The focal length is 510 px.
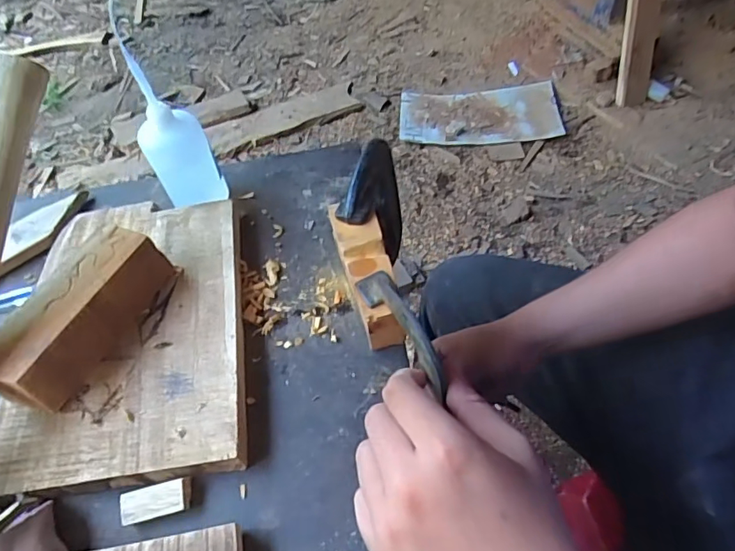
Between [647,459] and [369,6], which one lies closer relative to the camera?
[647,459]

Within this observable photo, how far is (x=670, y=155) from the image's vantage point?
58.51 inches

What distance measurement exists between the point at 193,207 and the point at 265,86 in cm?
184.3

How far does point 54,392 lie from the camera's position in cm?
30.9

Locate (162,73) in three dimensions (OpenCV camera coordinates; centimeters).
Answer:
(-90.0, -88.6, 223.0)

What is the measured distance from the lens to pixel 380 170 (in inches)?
15.29

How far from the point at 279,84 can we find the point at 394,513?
6.806 feet

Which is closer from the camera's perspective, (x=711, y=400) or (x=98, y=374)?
(x=98, y=374)

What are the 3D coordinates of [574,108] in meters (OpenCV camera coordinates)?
(0.701, -0.564, 1.720)

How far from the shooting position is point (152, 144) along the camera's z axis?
0.382m

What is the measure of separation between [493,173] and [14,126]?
1431 millimetres

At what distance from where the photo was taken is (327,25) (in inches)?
92.79

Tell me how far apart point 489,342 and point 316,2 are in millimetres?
2627

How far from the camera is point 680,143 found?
4.971ft

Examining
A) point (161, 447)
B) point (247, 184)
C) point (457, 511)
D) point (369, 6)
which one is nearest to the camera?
point (457, 511)

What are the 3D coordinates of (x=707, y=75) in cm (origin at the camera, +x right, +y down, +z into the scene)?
(111.7, -65.9, 167.0)

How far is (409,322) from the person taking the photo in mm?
283

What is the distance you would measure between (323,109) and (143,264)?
1.648m

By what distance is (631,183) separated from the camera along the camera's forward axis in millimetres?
1467

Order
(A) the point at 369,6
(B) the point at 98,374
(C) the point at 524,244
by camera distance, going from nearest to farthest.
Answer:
(B) the point at 98,374, (C) the point at 524,244, (A) the point at 369,6

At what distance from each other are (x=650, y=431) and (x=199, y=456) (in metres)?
0.416

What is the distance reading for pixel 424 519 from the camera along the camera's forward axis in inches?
8.93

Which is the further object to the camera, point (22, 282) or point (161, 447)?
point (22, 282)
